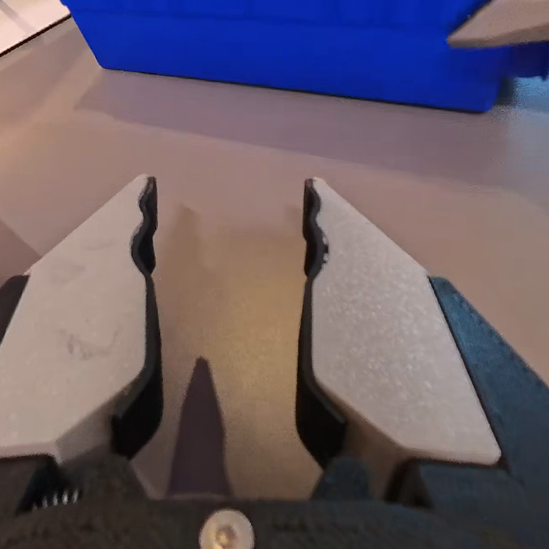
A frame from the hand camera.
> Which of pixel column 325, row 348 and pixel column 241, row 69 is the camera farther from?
Pixel column 241, row 69.
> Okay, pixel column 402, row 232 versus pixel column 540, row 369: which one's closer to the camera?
Pixel column 540, row 369.
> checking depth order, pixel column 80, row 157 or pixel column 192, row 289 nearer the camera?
Pixel column 192, row 289.
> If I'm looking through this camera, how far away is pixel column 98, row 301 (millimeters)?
85 mm.
